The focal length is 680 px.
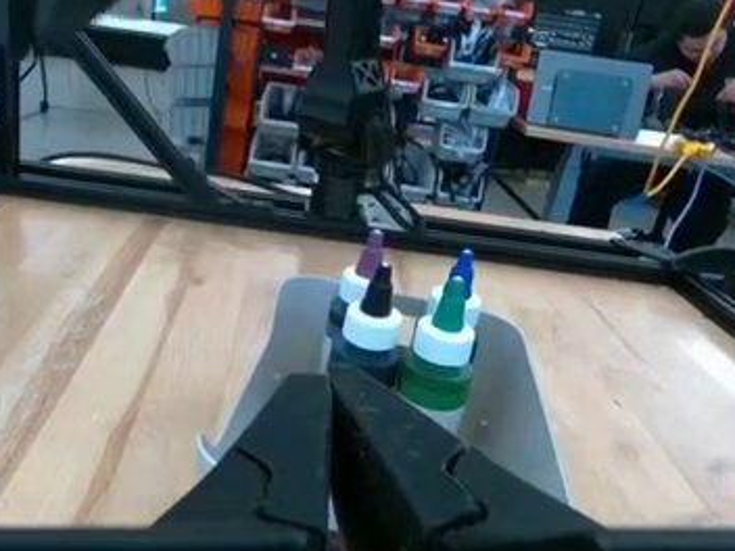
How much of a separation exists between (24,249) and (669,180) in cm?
212.4

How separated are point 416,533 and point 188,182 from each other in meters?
0.660

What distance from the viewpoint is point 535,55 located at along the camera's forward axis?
2.298 meters

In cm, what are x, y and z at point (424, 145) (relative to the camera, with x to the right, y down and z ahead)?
(18.1, -43.6, 232.8)

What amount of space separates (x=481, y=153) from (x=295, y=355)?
202.0 centimetres

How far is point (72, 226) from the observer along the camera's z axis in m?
0.615

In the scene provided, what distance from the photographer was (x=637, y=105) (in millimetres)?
2274

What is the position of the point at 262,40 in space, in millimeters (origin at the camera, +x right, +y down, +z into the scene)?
(-360, -795, 2268)

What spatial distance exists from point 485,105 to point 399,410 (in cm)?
228.7

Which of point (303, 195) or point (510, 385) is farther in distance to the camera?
point (303, 195)

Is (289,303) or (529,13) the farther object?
(529,13)

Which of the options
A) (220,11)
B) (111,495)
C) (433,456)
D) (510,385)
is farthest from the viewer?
(220,11)

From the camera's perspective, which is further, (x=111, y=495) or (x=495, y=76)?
(x=495, y=76)

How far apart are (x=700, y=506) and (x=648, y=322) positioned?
0.273m

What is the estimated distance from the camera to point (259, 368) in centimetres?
35.8

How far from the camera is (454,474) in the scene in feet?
0.234

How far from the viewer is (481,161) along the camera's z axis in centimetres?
236.0

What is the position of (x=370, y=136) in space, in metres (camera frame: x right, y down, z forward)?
(0.001, -0.139, 0.690)

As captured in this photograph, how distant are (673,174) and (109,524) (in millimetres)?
2259

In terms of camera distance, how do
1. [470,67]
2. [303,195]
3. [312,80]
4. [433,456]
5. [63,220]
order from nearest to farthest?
[433,456]
[63,220]
[312,80]
[303,195]
[470,67]

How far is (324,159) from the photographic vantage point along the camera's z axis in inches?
27.87

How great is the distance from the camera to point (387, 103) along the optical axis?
697mm

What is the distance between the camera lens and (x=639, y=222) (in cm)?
249.1
